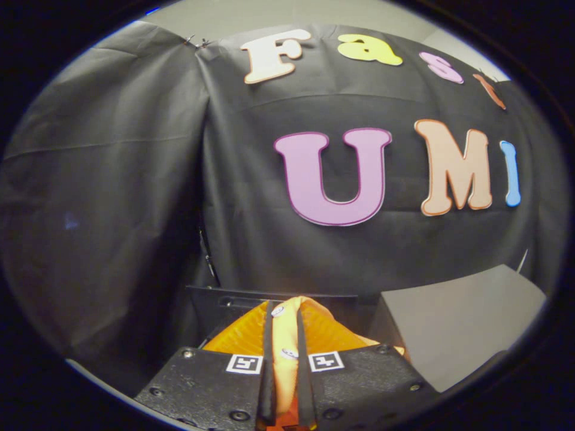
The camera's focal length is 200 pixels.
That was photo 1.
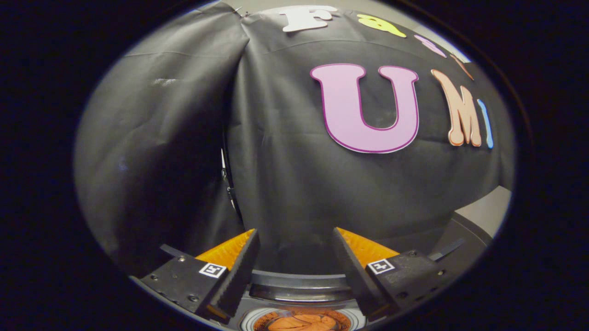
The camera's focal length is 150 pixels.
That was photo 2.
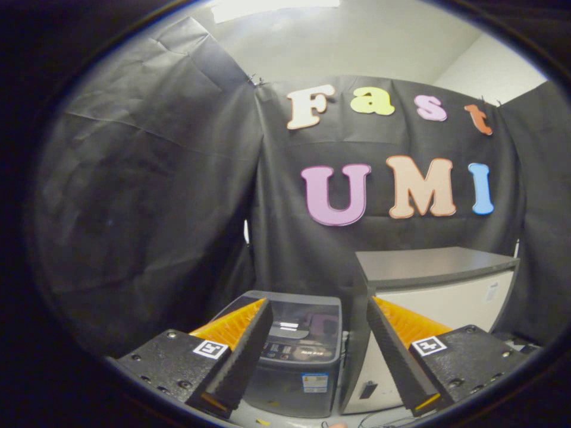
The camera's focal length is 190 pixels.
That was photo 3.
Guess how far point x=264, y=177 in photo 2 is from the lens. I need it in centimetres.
Approximately 33.9 cm
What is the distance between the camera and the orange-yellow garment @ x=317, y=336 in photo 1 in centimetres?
Approximately 8.6 cm
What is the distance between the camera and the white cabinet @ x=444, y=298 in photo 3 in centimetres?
Approximately 21.4 cm
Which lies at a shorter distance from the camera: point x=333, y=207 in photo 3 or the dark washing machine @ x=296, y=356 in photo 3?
The dark washing machine @ x=296, y=356 in photo 3
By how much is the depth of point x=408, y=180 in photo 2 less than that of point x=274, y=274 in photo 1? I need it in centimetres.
33.5 cm
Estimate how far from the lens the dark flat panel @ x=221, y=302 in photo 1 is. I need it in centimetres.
Approximately 34.1 cm
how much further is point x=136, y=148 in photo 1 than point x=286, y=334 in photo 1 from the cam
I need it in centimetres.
Approximately 24.7 cm
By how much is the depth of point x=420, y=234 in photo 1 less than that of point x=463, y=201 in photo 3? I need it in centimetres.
10.4 cm
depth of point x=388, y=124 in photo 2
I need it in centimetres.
Approximately 27.5 cm
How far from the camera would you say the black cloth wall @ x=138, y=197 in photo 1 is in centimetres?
Approximately 35.4 cm
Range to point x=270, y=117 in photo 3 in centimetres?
Approximately 90.6 cm
